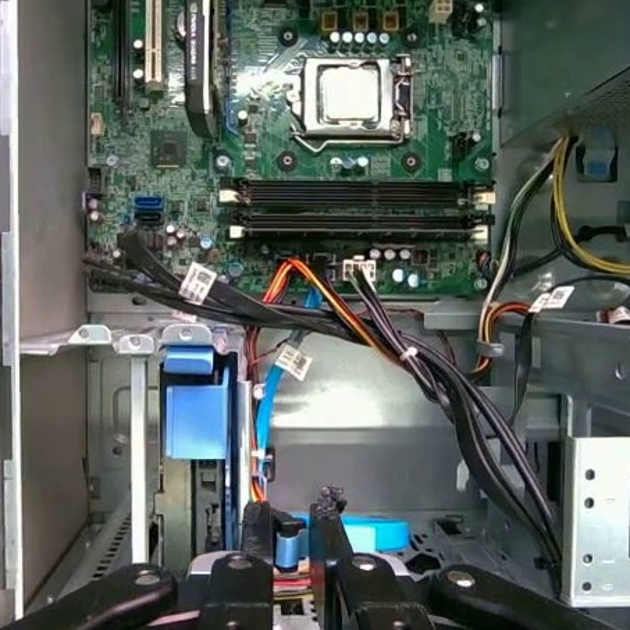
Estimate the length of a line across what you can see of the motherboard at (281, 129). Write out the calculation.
Physical size ≈ 24.4 cm
Opposite edges: (90, 128), (492, 132)
Apparent size = sqrt((492 - 90)^2 + (132 - 128)^2) = 402 px
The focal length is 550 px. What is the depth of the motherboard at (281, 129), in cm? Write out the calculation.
Depth = focal length * physical size / apparent size = 550 * 24.4 / 402 = 33.4 cm
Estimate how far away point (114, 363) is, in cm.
34.8
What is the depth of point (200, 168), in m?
0.332
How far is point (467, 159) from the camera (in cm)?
33.5
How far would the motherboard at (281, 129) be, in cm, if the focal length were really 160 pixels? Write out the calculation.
Depth = focal length * physical size / apparent size = 160 * 24.4 / 402 = 9.7 cm
